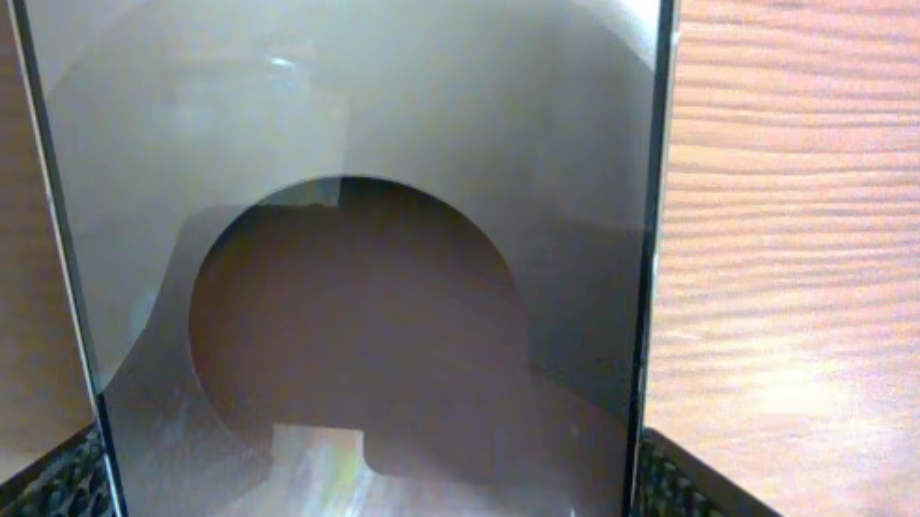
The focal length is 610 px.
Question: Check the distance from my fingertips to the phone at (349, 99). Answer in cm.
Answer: Approximately 5.6 cm.

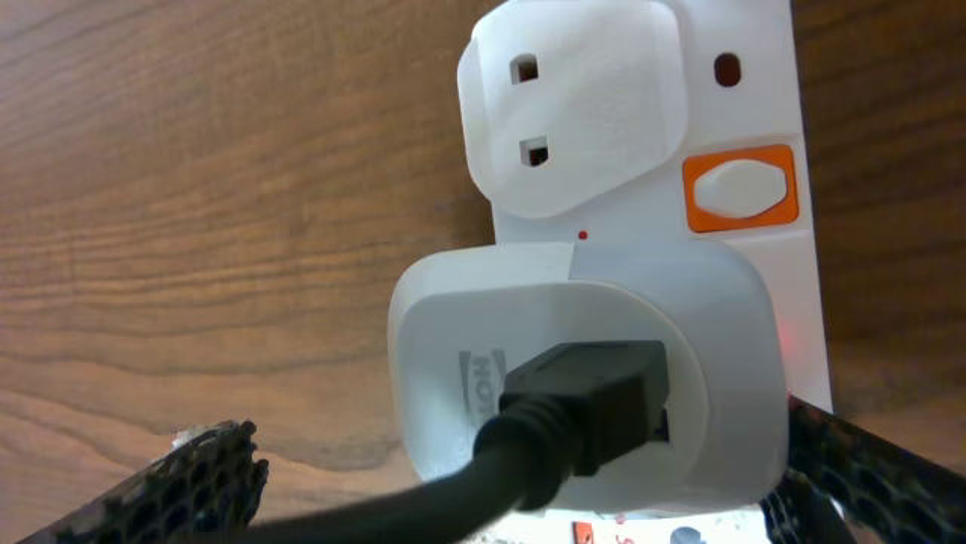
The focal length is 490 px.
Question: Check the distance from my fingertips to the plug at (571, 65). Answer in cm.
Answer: Approximately 8.0 cm.

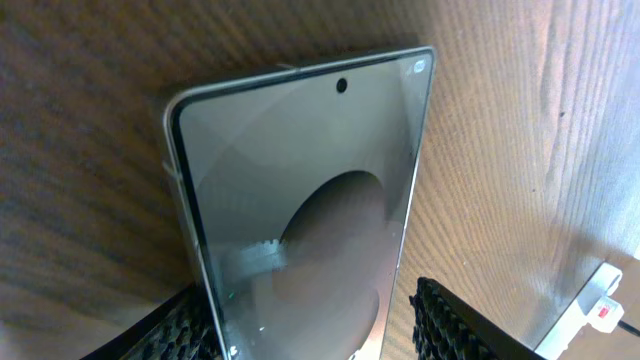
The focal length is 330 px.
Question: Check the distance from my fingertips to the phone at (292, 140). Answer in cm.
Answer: Approximately 4.7 cm.

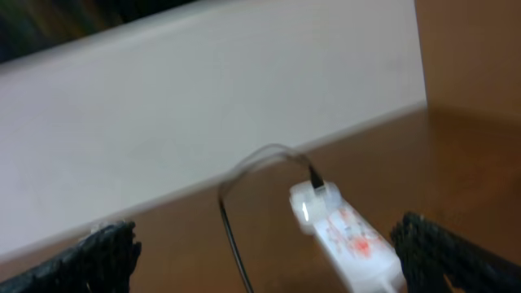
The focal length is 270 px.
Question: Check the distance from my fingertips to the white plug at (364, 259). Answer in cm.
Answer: Approximately 23.8 cm.

